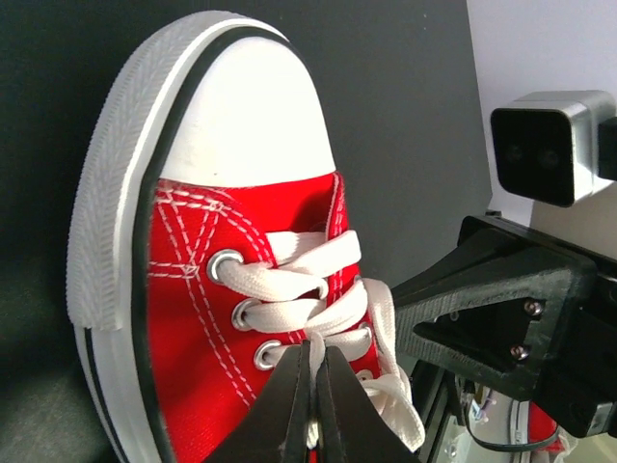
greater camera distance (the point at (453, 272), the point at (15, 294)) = the point at (453, 272)
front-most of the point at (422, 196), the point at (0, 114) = the point at (0, 114)
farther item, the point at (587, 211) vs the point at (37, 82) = the point at (587, 211)
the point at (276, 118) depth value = 10.7 cm
